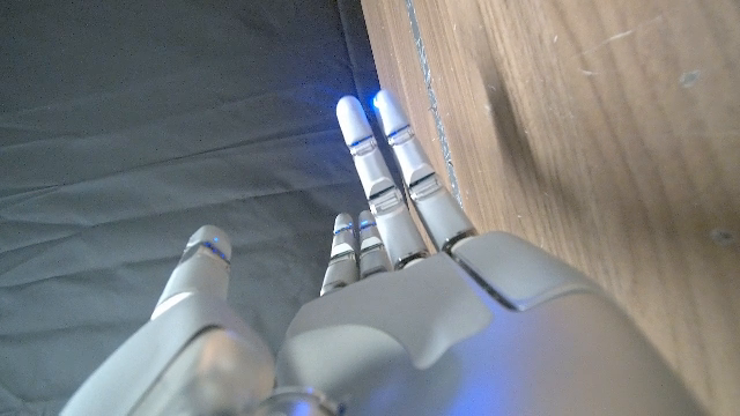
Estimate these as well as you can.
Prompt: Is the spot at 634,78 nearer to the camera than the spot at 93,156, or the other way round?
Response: the spot at 634,78

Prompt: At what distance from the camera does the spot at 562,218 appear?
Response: 135 millimetres

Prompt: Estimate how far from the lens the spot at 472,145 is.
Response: 213 millimetres

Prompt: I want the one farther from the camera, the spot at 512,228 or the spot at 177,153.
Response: the spot at 177,153

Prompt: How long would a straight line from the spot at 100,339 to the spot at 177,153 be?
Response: 333 millimetres

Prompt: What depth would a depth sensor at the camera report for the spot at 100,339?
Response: 457 millimetres

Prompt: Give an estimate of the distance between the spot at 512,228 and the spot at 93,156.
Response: 713 millimetres

